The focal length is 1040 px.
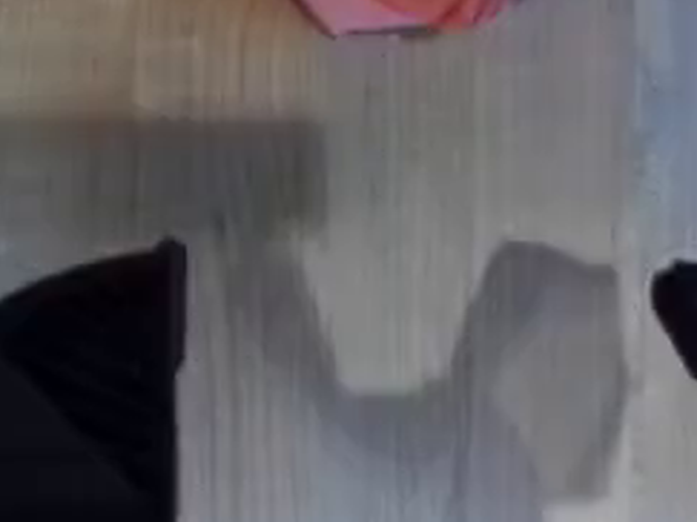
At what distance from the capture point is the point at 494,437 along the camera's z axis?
0.284 metres

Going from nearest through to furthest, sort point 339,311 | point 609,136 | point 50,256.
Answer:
point 50,256 < point 339,311 < point 609,136

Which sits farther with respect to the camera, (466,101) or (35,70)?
(466,101)

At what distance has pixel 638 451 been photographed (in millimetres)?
295

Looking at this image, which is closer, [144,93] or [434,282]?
[144,93]

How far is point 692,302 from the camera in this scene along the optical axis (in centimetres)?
20.8

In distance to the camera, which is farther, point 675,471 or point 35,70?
point 675,471

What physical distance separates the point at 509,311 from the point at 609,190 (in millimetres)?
43

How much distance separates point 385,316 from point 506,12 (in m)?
0.088

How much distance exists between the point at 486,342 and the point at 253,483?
71mm

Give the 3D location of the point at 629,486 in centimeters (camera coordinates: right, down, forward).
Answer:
(7.3, 5.9, 29.4)

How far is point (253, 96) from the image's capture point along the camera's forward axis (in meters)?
0.267

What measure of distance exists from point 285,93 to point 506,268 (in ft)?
0.245

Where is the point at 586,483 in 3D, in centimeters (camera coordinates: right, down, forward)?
(6.1, 5.8, 29.1)

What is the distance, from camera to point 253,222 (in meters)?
0.266

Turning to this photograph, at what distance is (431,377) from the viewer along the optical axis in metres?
0.279

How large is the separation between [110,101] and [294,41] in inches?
1.99

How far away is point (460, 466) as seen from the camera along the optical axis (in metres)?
0.280

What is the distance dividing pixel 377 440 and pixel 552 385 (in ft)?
0.163

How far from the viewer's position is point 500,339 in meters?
0.285

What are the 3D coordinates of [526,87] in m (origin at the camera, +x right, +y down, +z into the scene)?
(0.047, -0.047, 0.288)

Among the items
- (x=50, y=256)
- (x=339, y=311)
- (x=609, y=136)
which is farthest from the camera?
(x=609, y=136)

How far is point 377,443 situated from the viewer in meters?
0.274
